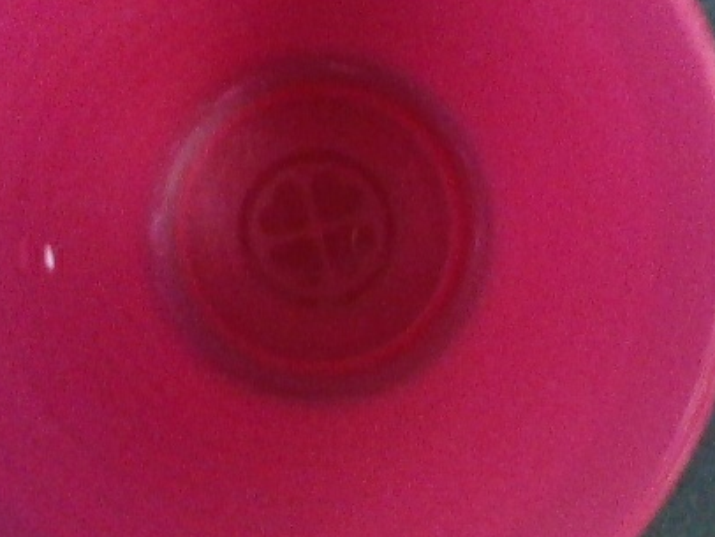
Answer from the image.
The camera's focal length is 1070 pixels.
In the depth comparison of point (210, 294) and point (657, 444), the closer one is point (657, 444).
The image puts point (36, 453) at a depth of 10.8cm.
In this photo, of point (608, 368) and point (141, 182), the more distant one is point (141, 182).
